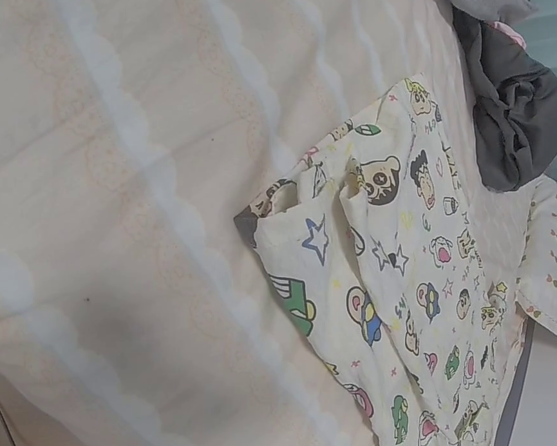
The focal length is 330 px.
what depth is the spot at pixel (402, 329) at
Measure in centimeters. -> About 24.9 centimeters.
The spot at pixel (485, 97) — depth (centimeters)? -> About 48.7 centimeters.
What's the 3D distance the spot at pixel (485, 97) to the spot at pixel (161, 74) (centimeters)? -> About 52.8 centimeters.
Has the spot at pixel (70, 121) got more than 7 centimeters of space between it and the camera? (yes/no) -> Yes.
How far from the camera would you say the spot at pixel (161, 74) is (centimeters)? -> About 16.1 centimeters.
